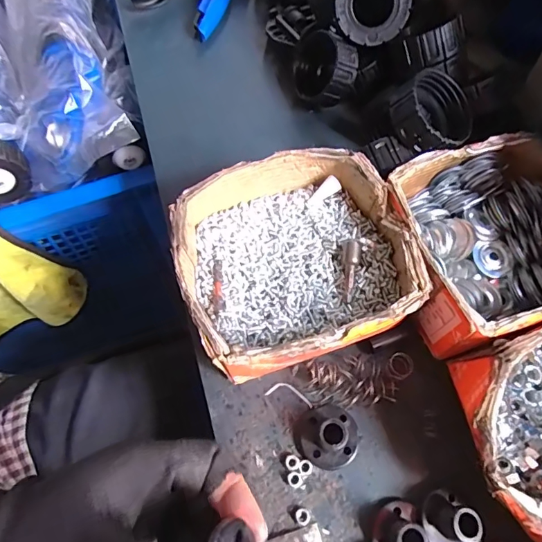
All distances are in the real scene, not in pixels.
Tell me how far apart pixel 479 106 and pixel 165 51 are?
13.94 inches

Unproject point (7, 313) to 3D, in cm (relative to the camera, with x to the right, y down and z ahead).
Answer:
(-36.3, 5.8, 61.9)

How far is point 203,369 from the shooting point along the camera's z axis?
0.34m

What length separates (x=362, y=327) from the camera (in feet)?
0.94

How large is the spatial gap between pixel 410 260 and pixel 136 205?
0.37 metres

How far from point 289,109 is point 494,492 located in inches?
15.59

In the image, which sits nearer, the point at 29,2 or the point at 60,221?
the point at 60,221

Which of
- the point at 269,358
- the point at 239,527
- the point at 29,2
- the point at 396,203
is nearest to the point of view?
the point at 239,527

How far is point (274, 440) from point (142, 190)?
33.1cm

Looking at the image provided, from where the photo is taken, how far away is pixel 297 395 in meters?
0.34

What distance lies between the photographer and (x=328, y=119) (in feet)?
1.49

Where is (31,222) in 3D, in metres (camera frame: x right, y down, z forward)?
(-0.269, -0.055, 0.501)

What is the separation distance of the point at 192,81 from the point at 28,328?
0.44 meters

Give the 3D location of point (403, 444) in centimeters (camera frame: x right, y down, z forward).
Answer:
(9.9, 12.9, 32.5)

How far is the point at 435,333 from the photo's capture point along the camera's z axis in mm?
331

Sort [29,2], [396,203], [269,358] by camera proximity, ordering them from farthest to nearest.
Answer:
[29,2]
[396,203]
[269,358]

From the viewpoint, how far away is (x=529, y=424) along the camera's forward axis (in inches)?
12.02

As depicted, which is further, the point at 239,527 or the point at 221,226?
the point at 221,226

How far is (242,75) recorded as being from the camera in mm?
502

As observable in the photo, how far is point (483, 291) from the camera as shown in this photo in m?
0.35

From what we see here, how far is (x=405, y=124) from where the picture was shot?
13.40 inches

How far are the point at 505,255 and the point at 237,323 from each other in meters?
0.23

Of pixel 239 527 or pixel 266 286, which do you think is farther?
pixel 266 286
